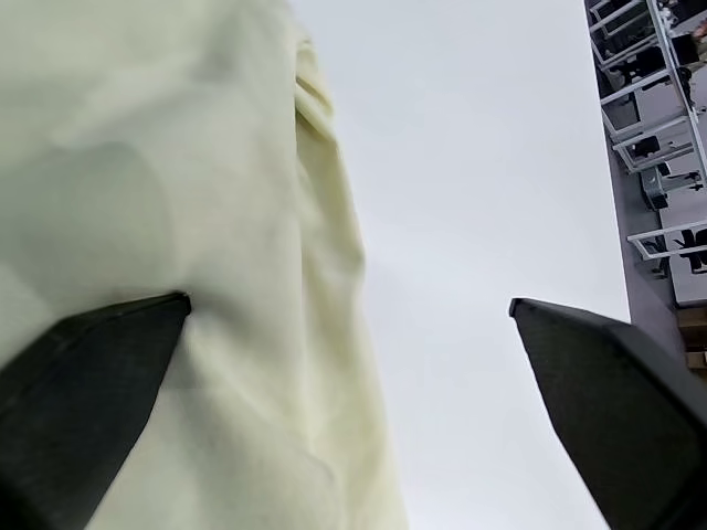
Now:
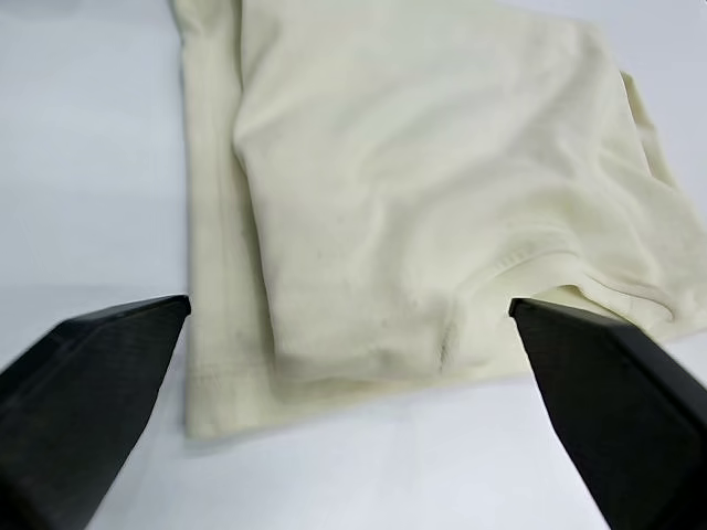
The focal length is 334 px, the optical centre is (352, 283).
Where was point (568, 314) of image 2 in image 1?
on the gripper
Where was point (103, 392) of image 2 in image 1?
on the gripper
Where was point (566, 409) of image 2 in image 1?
on the gripper
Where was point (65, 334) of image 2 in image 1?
on the gripper
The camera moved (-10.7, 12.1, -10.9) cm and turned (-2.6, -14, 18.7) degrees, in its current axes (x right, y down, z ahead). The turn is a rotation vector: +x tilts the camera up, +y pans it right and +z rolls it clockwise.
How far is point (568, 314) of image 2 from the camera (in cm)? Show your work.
In image 1: it moves with the camera, so can't triangulate
Depth ≈ 7.8 cm
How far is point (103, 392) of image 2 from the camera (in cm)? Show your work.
In image 1: it moves with the camera, so can't triangulate
Depth ≈ 6.6 cm
